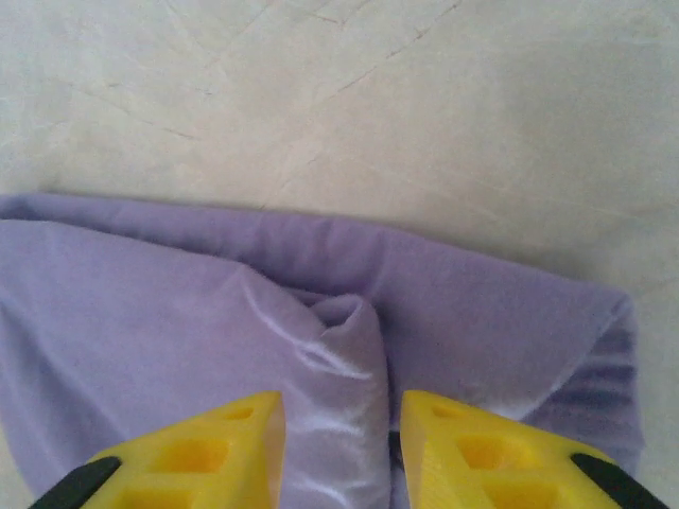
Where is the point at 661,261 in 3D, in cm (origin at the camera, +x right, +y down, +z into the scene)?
(7.0, 0.1, 8.8)

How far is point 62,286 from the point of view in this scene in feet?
0.515

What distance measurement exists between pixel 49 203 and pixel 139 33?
0.255 ft

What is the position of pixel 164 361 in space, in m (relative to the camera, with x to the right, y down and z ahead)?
(-0.058, 0.036, 0.143)

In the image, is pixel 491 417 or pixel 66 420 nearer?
pixel 491 417

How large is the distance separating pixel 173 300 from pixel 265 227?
0.134 ft

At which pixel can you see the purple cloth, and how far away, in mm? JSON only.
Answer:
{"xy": [158, 318], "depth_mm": 140}

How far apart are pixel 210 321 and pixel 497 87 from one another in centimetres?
10.2

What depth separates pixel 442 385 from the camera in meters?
0.106

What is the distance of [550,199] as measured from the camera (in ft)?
0.307

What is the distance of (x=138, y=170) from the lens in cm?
14.8

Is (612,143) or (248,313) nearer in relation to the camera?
(612,143)

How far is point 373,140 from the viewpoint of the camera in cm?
10.7

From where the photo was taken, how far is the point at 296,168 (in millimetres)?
119

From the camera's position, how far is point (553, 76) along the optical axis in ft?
0.281

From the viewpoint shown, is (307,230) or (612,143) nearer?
(612,143)

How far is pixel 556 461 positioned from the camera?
0.060 m

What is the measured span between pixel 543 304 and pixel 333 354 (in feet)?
0.167
